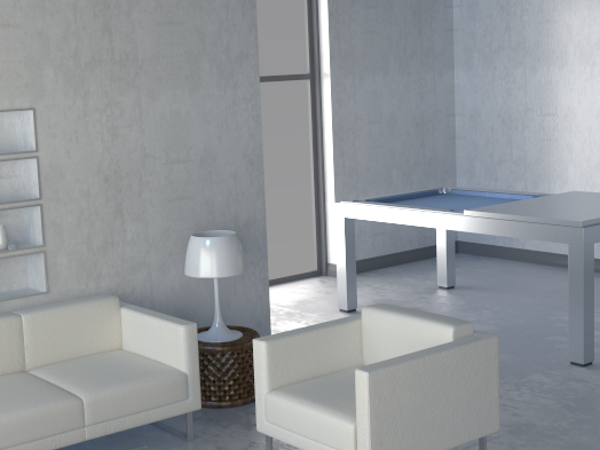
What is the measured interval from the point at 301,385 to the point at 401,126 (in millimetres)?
4992

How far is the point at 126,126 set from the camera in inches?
218

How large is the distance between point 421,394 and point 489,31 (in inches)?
224

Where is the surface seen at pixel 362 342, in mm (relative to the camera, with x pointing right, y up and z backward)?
(296, -568, -4947)

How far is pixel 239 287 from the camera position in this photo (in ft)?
20.2

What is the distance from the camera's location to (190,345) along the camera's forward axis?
4944 mm

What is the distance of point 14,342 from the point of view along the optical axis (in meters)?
4.97

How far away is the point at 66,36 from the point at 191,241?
50.5 inches

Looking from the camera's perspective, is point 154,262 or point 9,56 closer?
point 9,56

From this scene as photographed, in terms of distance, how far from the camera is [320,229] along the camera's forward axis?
29.4ft

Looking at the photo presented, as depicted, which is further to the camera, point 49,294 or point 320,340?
point 49,294

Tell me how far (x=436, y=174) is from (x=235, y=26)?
4059mm

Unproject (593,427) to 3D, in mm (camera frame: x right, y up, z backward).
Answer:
(1416, -983, -5095)

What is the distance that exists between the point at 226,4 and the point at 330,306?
110 inches

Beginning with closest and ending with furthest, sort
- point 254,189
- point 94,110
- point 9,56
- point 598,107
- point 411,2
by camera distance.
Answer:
1. point 9,56
2. point 94,110
3. point 254,189
4. point 598,107
5. point 411,2

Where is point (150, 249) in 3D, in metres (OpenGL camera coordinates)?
(-0.85, -0.14, -5.72)

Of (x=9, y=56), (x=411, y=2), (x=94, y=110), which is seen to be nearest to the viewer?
(x=9, y=56)

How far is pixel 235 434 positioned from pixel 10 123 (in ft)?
6.64

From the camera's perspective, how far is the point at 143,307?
5724 mm

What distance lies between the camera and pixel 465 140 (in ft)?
31.7

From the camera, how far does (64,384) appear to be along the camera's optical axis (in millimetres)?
4761

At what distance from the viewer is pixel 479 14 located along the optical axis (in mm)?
9346

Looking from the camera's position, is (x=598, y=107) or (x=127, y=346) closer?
(x=127, y=346)
